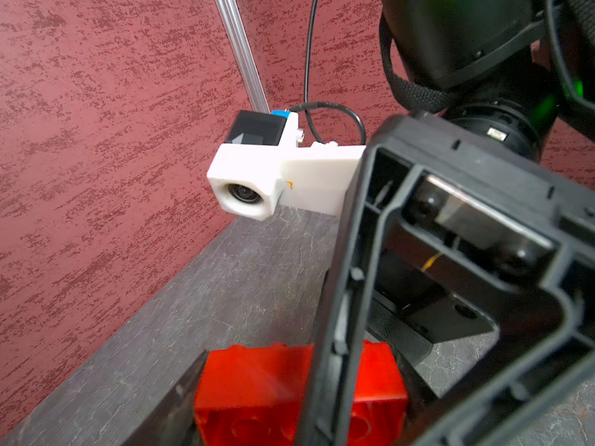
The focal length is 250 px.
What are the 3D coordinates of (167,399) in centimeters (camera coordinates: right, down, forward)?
(-3.7, 4.7, 7.2)

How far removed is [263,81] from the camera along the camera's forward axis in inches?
27.00

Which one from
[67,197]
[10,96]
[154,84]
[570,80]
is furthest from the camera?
[154,84]

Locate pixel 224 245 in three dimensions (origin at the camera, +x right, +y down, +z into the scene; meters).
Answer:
(-0.182, 0.052, 0.626)

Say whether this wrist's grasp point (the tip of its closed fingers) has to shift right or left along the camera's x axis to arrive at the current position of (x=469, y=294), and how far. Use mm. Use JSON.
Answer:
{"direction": "right", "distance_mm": 43}

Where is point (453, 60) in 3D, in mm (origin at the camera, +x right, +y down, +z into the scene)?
(70, -69, 112)

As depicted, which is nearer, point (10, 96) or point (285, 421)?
point (285, 421)

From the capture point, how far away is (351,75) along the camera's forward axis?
1.797 feet

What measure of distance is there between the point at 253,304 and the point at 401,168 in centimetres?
43.3

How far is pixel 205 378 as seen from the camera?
0.080m

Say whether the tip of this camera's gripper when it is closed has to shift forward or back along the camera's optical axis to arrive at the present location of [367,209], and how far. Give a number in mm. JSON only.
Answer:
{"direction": "back", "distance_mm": 35}

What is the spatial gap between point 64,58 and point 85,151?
13.4 cm

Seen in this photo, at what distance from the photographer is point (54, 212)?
41.3 centimetres

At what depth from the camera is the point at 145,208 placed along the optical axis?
522mm

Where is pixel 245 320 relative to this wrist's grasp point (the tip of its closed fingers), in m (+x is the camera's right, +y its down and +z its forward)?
(-0.089, 0.106, 0.336)

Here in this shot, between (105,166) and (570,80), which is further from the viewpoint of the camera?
(105,166)

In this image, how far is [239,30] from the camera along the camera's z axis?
620mm

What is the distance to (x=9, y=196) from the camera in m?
0.372

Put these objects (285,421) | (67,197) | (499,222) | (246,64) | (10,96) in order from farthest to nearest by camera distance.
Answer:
(246,64) → (67,197) → (10,96) → (285,421) → (499,222)

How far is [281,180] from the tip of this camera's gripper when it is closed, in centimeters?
7.7

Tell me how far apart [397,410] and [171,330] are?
0.485 m

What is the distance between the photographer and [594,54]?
0.335 feet

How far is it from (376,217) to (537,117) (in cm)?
11.5

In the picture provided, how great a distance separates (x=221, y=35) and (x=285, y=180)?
0.663 meters

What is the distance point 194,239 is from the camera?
0.619 m

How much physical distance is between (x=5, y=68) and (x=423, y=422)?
22.88 inches

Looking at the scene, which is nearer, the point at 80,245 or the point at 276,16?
the point at 80,245
